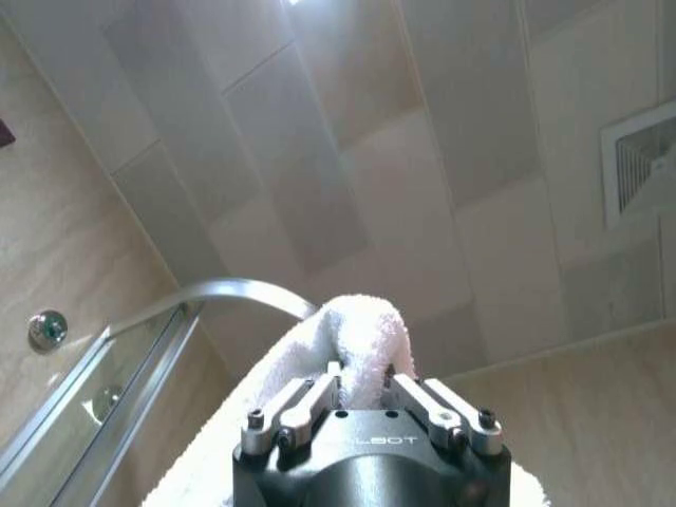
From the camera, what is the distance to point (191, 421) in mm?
1486

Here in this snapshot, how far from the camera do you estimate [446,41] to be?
1.031 meters

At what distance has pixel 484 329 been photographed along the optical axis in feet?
4.677

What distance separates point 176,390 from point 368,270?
0.905m

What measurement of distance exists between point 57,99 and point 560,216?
6.169 ft

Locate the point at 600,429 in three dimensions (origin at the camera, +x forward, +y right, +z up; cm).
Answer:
(116.7, 88.5, -43.8)

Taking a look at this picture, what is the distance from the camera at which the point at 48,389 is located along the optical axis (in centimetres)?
108.0

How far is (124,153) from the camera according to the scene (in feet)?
4.480

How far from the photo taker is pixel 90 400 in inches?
44.86

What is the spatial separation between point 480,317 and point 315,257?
0.699m

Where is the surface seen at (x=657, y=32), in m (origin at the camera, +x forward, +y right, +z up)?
(0.944, 0.867, 0.466)

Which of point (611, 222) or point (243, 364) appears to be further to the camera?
point (243, 364)

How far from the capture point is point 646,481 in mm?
1029

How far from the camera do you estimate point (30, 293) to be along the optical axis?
1.106 metres

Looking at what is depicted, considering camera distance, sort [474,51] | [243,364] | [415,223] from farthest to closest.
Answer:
[243,364] → [415,223] → [474,51]

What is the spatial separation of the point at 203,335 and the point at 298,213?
2.372ft

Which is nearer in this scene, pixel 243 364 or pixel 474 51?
pixel 474 51
